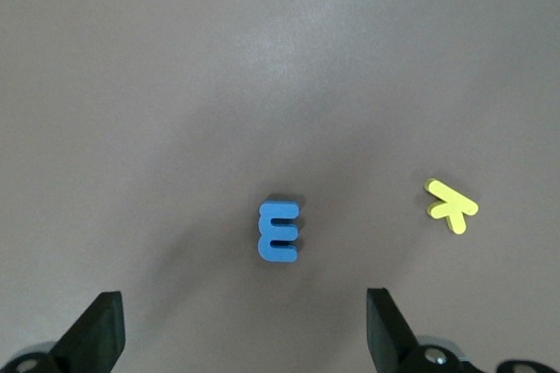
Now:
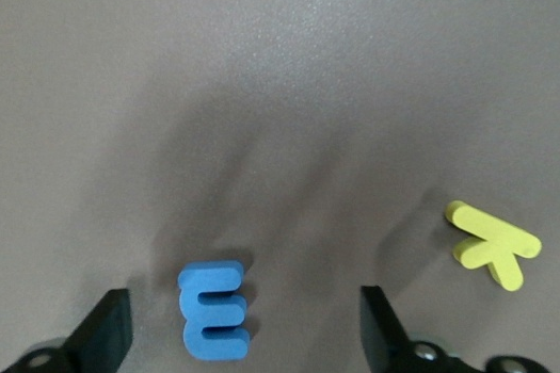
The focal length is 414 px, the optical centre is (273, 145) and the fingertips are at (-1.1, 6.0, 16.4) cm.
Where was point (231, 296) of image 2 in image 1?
[289, 223]
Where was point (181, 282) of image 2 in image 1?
[261, 210]
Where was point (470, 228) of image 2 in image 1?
[438, 194]
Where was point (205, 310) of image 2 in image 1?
[273, 229]
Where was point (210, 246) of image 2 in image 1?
[277, 191]
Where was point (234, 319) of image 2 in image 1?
[291, 236]
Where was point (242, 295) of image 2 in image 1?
[295, 224]
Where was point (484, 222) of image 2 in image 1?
[446, 191]
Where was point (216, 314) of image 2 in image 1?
[280, 232]
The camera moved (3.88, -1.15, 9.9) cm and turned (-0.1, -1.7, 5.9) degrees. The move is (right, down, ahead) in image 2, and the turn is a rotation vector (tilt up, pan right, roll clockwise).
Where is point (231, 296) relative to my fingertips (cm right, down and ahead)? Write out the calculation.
Same point in image 1: (289, 223)
Lens distortion: small
Corrected for the turn = (289, 223) rotated by (0.1, 1.7, -5.9) degrees = (309, 220)
Shift in x = 309 - 231 = 78 px
Pixels from centre = 309 - 273 = 36 px
Depth = (focal length * move right - pixels from centre * move ahead) / shift = (414 * 3.88 - 36 * 9.9) / 78 = (1606.32 - 356.4) / 78 = 1249.92 / 78 = 16.0 cm
Right of the camera = (x - centre x) * depth / focal length = (231 - 273) * 16.0 / 414 = -1.6 cm
Down from the camera = (y - centre y) * depth / focal length = (296 - 145) * 16.0 / 414 = 5.8 cm
Offset = (right, down, depth) - fingertips = (-1.6, 5.8, 16.0) - (-1.1, 6.0, 16.4) = (-0.5, -0.2, -0.4) cm
Between the fingers? yes
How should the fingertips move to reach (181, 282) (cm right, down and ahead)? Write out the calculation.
Same point in image 1: (261, 210)
Lens distortion: small
Corrected for the turn = (261, 210) rotated by (0.1, 1.7, -5.9) degrees = (280, 210)
Shift in x = 280 - 181 = 99 px
Pixels from centre = 280 - 273 = 7 px
Depth = (focal length * move right - pixels from centre * move ahead) / shift = (414 * 3.88 - 7 * 9.9) / 99 = (1606.32 - 69.3) / 99 = 1537.02 / 99 = 15.5 cm
Right of the camera = (x - centre x) * depth / focal length = (181 - 273) * 15.5 / 414 = -3.4 cm
Down from the camera = (y - centre y) * depth / focal length = (282 - 145) * 15.5 / 414 = 5.1 cm
Offset = (right, down, depth) - fingertips = (-3.4, 5.1, 15.5) - (-1.1, 6.0, 16.4) = (-2.3, -0.9, -0.9) cm
Between the fingers? maybe
